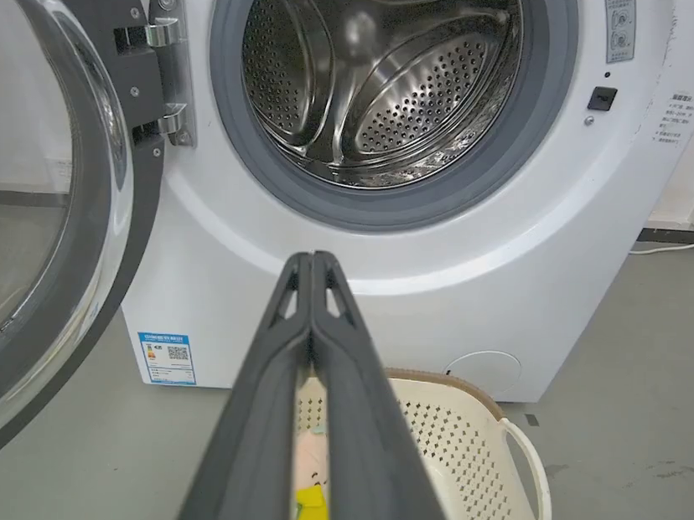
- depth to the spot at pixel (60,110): 24.8 cm.
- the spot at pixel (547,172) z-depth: 44.4 cm.
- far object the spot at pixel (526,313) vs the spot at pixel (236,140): The spot at pixel (526,313).
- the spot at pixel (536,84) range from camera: 39.8 cm.
